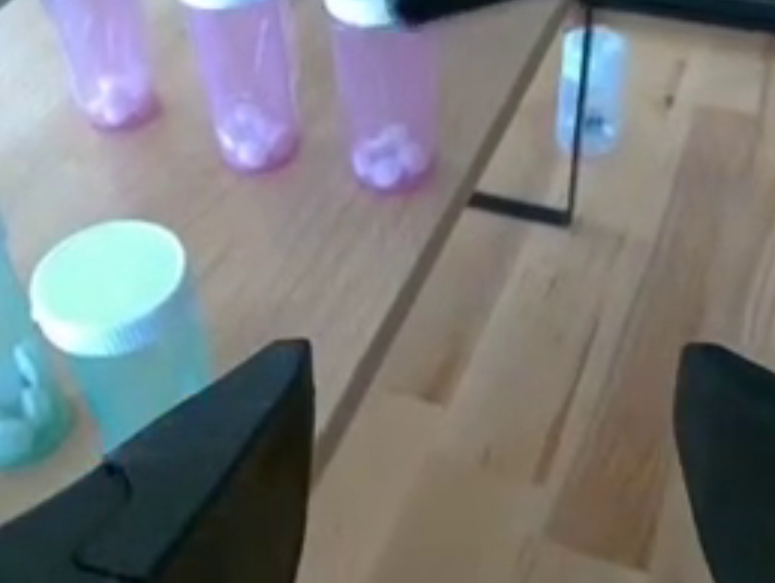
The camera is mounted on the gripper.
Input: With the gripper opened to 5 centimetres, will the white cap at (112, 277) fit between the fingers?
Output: Yes.
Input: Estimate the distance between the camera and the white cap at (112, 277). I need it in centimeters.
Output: 16.4 centimetres.
